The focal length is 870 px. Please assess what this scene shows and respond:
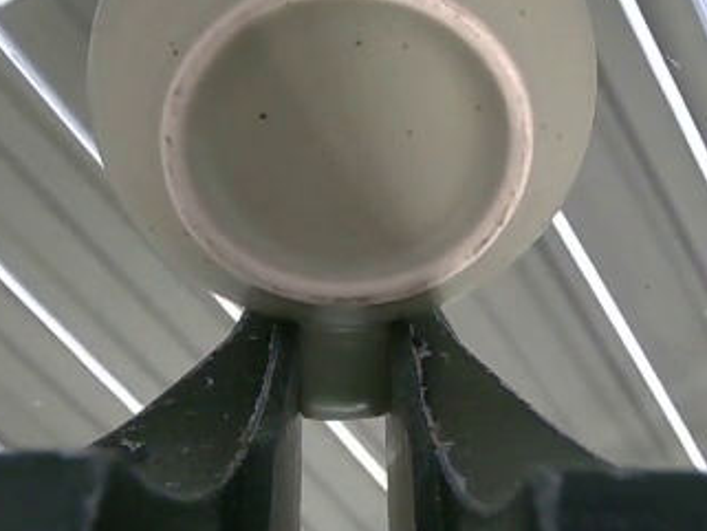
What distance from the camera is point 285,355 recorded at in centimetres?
10.8

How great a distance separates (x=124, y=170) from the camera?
10.9 cm

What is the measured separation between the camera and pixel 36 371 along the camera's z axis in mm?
192

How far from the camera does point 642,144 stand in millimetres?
181

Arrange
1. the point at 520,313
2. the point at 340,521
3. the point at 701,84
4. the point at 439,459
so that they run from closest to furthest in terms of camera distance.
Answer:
1. the point at 439,459
2. the point at 701,84
3. the point at 520,313
4. the point at 340,521

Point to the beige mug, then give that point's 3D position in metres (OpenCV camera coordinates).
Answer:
(340,100), at (-0.002, -0.020, 0.101)

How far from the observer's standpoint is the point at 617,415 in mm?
222

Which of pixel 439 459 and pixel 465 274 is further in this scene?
pixel 465 274

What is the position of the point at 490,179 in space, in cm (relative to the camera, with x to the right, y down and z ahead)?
(1.7, -1.1, 10.6)

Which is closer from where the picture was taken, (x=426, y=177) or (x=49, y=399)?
(x=426, y=177)

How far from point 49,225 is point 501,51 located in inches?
4.31

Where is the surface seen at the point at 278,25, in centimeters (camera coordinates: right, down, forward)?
(-0.8, -2.7, 9.6)

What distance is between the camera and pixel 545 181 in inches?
4.42

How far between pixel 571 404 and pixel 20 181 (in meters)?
0.139

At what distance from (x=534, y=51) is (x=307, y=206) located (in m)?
0.033

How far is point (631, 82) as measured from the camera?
0.569 ft

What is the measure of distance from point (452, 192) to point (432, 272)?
0.011 meters

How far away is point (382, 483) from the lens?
0.222 meters
